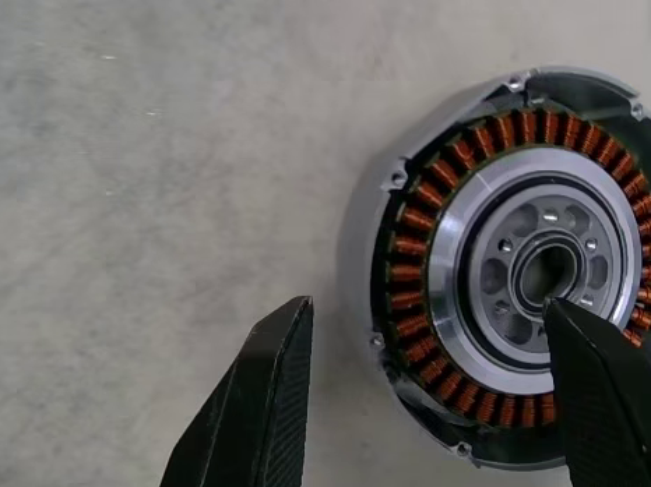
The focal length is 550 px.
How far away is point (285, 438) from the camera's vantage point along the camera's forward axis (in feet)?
0.255

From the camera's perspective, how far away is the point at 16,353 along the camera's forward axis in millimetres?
119

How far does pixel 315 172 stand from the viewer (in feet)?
0.437

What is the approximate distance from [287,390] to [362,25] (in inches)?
3.68

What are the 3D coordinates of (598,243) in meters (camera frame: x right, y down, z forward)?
(0.067, 0.000, 0.130)

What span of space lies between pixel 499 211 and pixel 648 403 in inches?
2.28

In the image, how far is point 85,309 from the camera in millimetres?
122

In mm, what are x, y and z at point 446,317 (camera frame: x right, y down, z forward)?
(27, 17, 123)

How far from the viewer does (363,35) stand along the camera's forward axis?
135 millimetres

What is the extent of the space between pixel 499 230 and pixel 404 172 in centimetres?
2.6

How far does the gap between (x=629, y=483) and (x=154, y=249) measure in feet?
0.327

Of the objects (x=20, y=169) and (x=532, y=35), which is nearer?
(x=20, y=169)

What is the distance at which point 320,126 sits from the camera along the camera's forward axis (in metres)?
0.133

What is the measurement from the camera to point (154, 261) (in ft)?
0.410

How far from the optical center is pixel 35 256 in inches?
4.68

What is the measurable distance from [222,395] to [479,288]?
0.067 m

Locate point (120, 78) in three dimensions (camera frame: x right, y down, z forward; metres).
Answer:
(-0.044, -0.036, 0.122)

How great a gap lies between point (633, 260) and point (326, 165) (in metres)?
0.081

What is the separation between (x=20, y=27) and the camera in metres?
0.117
